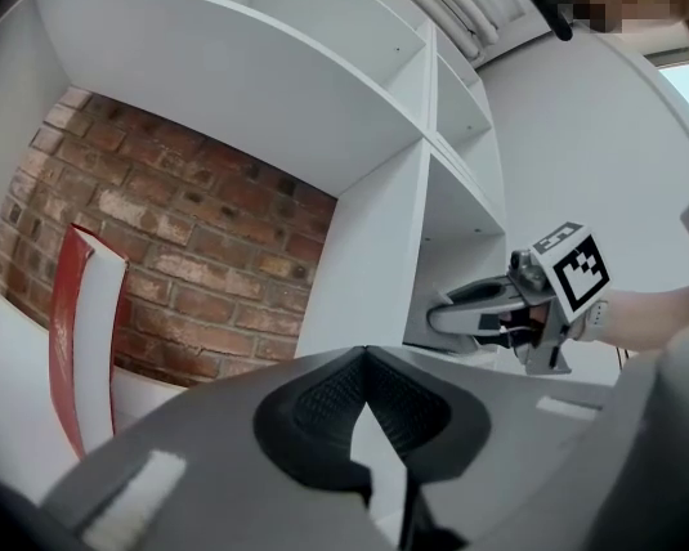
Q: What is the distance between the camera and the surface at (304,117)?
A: 8.0 in
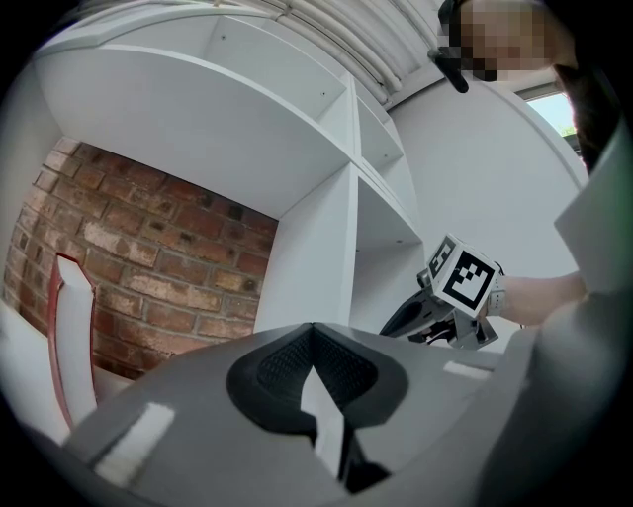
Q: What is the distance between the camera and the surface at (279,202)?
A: 11.5 in
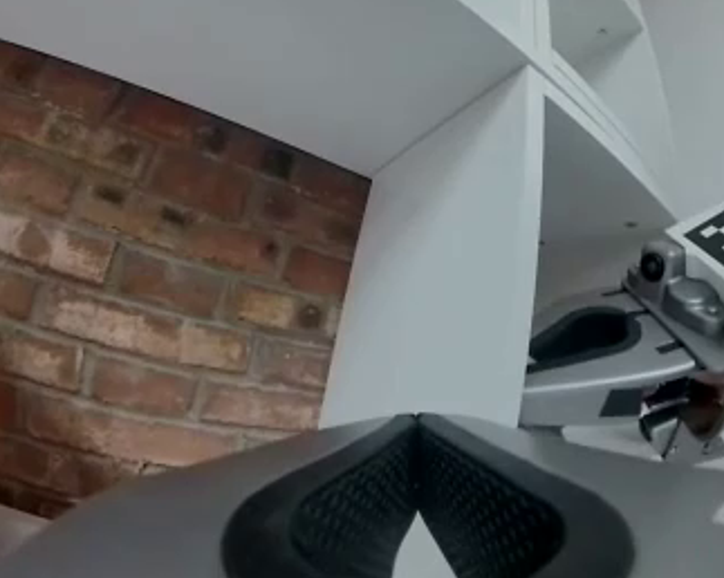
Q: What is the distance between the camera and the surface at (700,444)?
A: 5.3 in
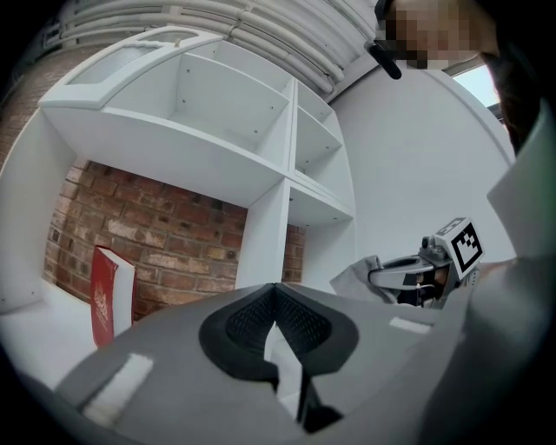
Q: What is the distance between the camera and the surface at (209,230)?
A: 17.3 in
